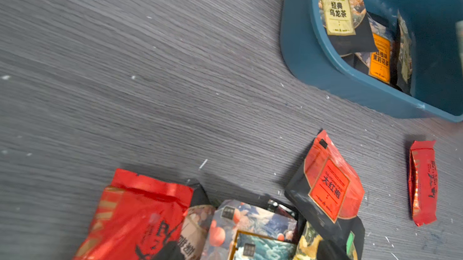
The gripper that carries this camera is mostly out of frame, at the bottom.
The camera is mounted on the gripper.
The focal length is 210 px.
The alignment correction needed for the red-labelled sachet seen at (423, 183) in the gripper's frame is 0.237 m to the right and 0.091 m down.
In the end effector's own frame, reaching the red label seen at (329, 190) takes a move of 0.082 m to the right, 0.048 m down and 0.097 m forward.
